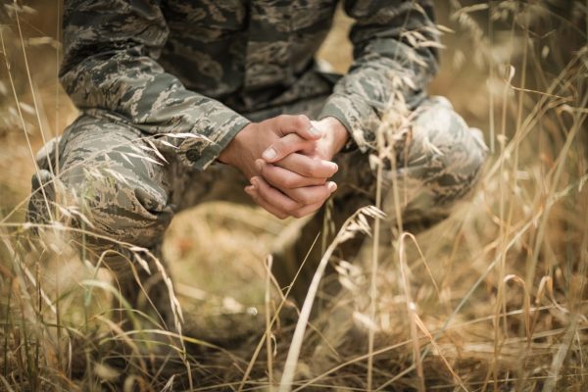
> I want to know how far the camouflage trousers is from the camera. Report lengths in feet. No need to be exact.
4
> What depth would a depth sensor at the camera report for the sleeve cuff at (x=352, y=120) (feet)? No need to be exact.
4
